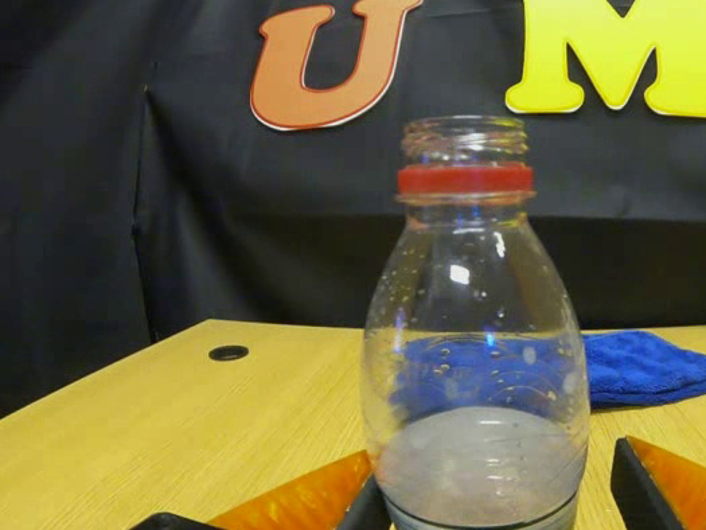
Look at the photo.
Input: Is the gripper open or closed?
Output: The gripper is open, with its two fingers spread apart.
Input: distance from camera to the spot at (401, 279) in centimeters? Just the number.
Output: 9.8
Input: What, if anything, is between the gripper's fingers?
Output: A clear plastic bottle is between the fingers, though it isn't clear whether they are gripping it.
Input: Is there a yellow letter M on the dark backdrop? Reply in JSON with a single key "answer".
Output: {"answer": "yes"}
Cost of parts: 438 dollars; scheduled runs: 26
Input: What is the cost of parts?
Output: The cost of parts is 438 dollars.
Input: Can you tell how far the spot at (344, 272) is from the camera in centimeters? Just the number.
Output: 60.5
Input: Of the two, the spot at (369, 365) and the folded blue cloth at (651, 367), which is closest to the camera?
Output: spot at (369, 365)
